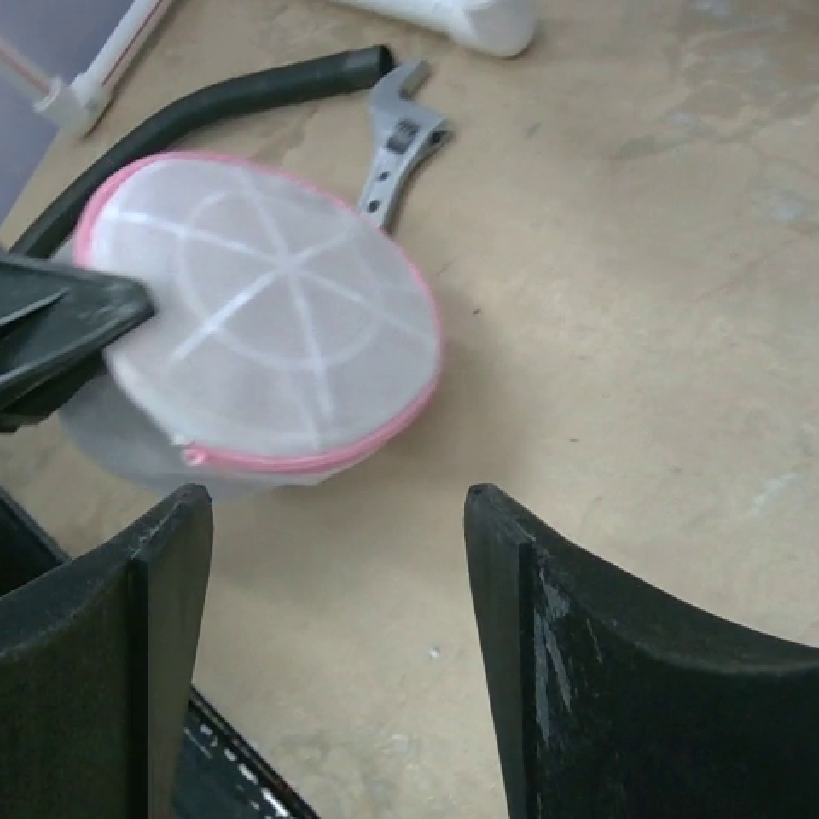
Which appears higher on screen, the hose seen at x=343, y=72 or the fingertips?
The hose seen at x=343, y=72.
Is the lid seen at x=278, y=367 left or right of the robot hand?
Left.
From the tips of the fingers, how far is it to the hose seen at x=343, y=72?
16.4 in.
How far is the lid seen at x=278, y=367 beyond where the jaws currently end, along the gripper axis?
4.6 in.
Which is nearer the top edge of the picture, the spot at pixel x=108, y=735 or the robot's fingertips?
The robot's fingertips.
